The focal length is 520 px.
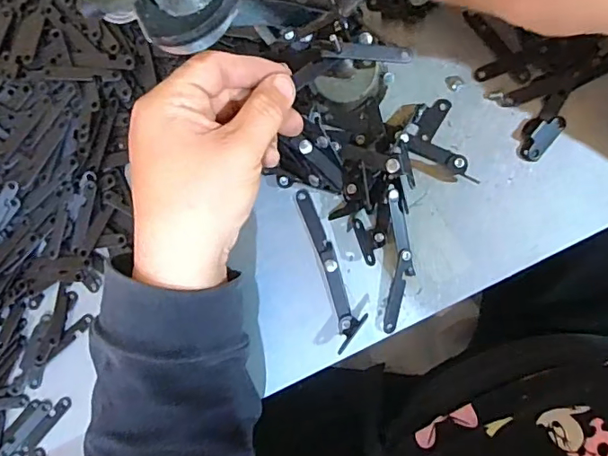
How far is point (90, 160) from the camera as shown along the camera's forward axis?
34.4cm

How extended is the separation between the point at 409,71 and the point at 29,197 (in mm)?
259

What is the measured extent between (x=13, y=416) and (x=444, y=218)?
323 mm

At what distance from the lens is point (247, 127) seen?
0.839ft

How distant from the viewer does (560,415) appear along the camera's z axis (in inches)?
11.43

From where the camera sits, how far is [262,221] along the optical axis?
33.2cm

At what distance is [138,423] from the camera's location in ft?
0.857

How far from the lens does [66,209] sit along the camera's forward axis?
0.352 metres

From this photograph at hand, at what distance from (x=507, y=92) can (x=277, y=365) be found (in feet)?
0.716

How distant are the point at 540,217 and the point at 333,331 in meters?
0.141

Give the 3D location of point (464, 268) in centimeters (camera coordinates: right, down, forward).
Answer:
(9.6, 2.4, 30.7)

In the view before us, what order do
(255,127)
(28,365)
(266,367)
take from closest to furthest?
1. (255,127)
2. (266,367)
3. (28,365)

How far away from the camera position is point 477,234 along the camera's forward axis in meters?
0.306

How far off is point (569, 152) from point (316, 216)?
15.3cm

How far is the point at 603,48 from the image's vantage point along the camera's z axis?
0.931ft

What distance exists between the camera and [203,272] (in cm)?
25.5

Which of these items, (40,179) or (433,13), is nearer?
(433,13)

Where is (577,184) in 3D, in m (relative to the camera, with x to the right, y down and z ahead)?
(0.158, -0.025, 0.293)

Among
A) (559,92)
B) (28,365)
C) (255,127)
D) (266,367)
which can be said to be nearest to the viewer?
(255,127)

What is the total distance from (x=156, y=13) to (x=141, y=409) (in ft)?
0.652

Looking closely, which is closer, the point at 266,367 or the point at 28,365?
the point at 266,367

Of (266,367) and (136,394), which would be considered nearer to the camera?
(136,394)

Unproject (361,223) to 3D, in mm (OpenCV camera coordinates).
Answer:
(35, -2, 311)
